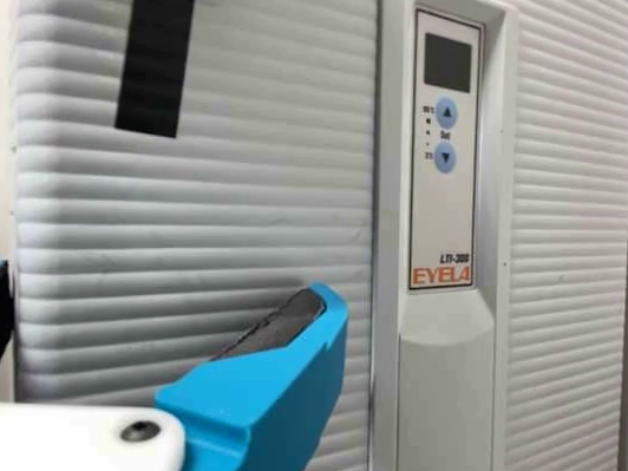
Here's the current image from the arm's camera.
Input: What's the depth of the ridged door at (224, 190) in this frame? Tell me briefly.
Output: The ridged door at (224, 190) appears at a camera distance of 14.2 centimetres.
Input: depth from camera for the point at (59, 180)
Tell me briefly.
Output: The depth of the point at (59, 180) is 12.2 centimetres.
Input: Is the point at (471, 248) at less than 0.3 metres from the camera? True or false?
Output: true
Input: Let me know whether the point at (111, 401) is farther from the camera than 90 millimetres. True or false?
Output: true
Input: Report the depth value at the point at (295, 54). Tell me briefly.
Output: In camera coordinates, the point at (295, 54) has a depth of 15.0 centimetres.
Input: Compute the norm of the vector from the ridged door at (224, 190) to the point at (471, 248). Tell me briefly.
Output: Between the ridged door at (224, 190) and the point at (471, 248), the distance is 9.2 centimetres.
